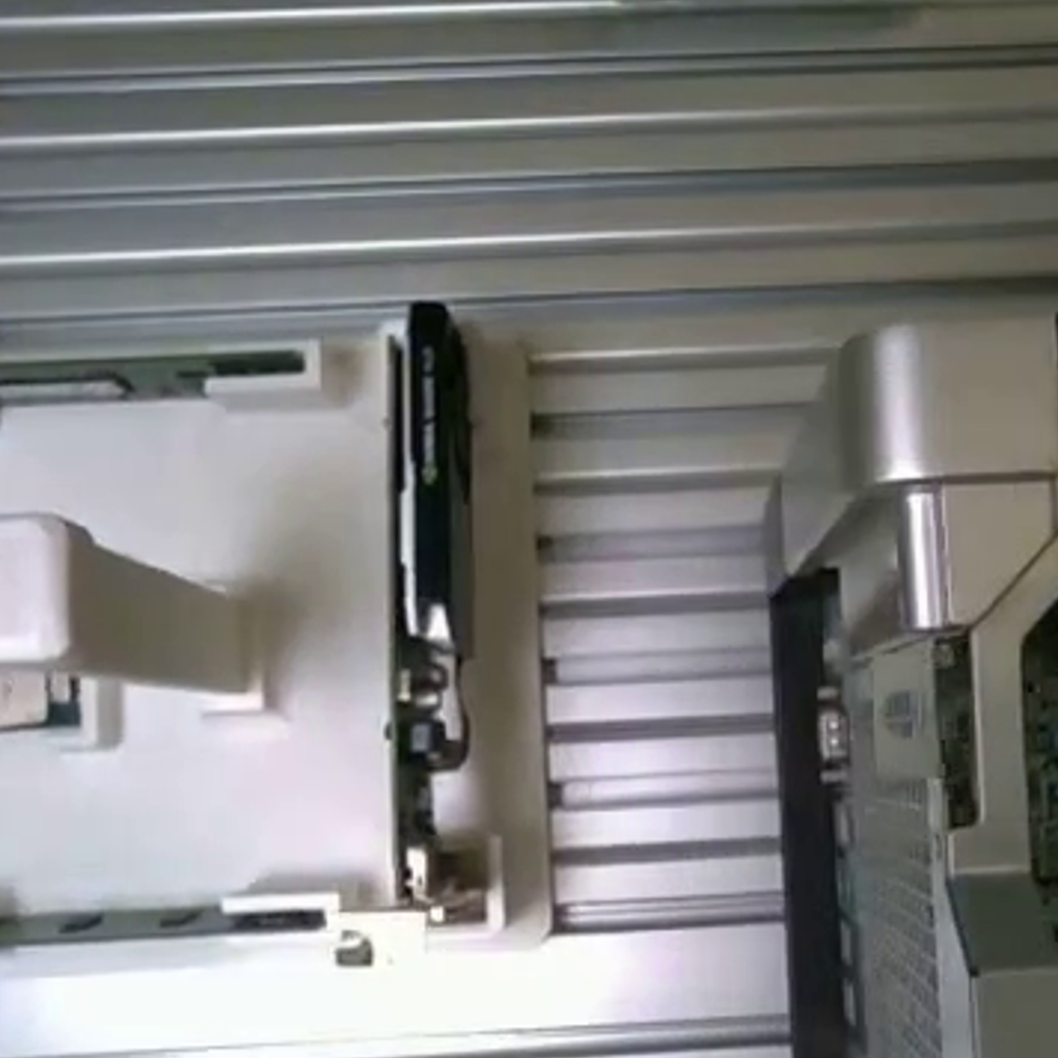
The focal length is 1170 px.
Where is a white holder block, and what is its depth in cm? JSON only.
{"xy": [19, 589], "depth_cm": 22.4}
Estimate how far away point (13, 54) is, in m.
0.385
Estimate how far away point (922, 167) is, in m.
0.388
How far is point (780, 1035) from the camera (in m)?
0.374
